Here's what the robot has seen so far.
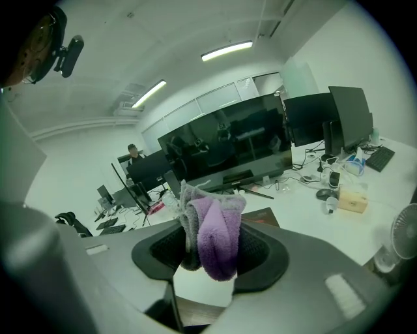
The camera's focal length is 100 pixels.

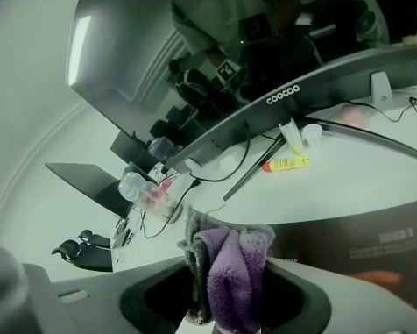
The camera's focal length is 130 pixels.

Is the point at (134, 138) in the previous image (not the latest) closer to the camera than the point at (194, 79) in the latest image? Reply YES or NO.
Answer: NO.
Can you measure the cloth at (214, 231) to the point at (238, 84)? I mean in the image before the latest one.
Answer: 343.5 centimeters.
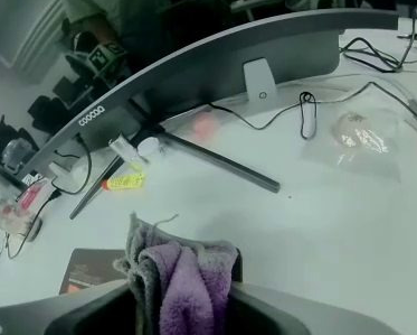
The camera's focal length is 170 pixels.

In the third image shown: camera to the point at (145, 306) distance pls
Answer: 6.9 centimeters.
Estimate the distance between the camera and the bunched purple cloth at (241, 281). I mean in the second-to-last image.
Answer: 5.9 centimeters.
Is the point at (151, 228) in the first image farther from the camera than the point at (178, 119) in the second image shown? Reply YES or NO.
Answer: NO.
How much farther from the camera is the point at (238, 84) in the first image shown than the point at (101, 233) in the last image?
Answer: 208.4 centimeters.
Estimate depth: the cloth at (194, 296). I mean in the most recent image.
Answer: 6.4 centimeters.
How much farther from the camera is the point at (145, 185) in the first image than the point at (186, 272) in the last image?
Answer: 94.4 centimeters.
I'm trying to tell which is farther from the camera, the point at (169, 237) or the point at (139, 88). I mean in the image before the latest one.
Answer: The point at (169, 237).
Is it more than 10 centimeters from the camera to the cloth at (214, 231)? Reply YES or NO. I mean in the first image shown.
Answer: NO.
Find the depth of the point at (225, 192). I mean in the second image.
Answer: 28.3 centimeters.
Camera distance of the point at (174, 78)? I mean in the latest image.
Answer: 22.9 centimeters.
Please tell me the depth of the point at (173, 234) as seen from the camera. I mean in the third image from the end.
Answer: 7.5 centimeters.
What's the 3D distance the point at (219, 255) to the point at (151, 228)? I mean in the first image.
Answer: 6.4 centimeters.
